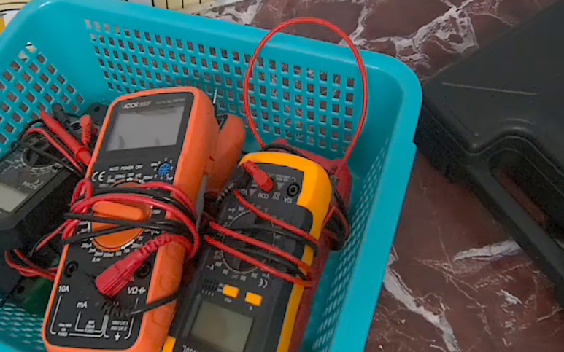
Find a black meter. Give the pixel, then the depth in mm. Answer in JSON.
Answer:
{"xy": [8, 196], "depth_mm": 361}

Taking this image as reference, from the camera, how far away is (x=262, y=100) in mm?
414

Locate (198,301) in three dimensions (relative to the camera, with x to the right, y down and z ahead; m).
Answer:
(-0.051, 0.071, 0.308)

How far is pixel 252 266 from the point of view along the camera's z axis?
0.974ft

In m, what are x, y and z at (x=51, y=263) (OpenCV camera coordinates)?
(-0.180, 0.062, 0.388)

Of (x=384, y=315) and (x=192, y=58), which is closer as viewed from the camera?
(x=384, y=315)

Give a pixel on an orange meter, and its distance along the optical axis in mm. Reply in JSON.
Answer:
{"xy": [138, 224], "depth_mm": 297}

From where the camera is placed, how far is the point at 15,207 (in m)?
0.353

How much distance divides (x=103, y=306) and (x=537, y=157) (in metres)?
0.307

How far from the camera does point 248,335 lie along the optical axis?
0.930ft

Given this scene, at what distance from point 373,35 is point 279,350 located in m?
0.327

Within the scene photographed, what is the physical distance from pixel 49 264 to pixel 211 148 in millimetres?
159

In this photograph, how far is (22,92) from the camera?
0.431m

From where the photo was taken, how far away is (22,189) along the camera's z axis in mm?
365

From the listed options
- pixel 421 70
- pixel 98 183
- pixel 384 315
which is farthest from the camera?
pixel 421 70

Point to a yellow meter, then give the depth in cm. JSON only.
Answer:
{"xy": [250, 308], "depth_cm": 28.9}

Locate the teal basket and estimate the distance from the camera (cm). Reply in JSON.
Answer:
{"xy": [395, 118], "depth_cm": 34.2}

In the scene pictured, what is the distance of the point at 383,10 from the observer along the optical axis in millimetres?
515

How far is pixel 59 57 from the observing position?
1.488 ft

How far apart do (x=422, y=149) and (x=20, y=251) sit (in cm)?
32.7

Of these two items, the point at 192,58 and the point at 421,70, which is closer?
the point at 192,58
